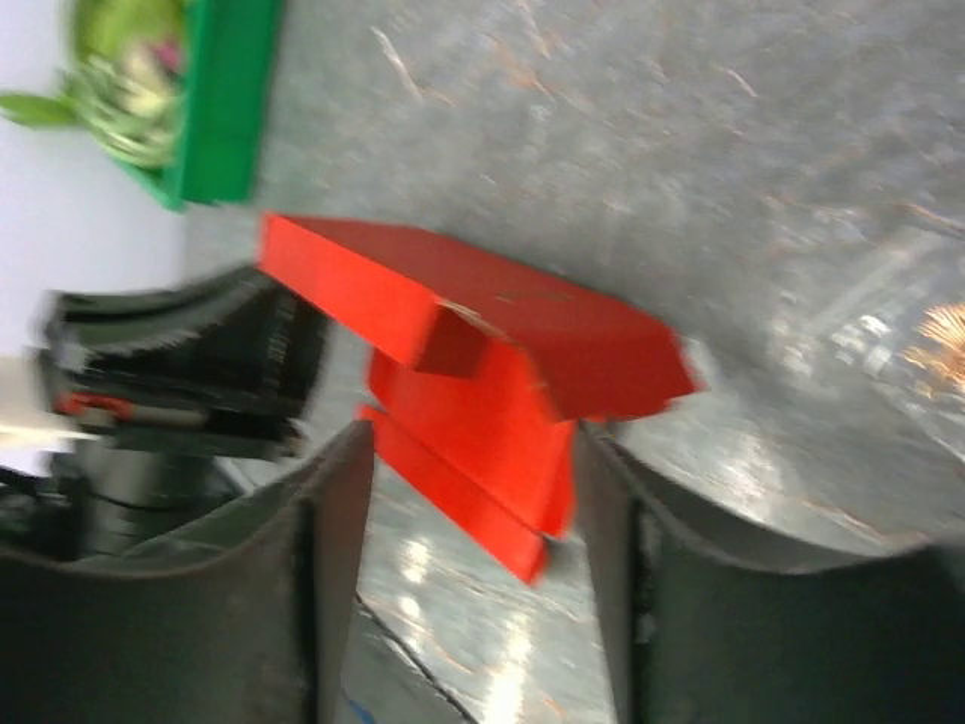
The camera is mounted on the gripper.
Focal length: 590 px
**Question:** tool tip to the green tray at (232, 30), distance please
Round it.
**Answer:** Estimated at 0.41 m.

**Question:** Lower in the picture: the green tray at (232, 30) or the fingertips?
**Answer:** The fingertips are lower in the picture.

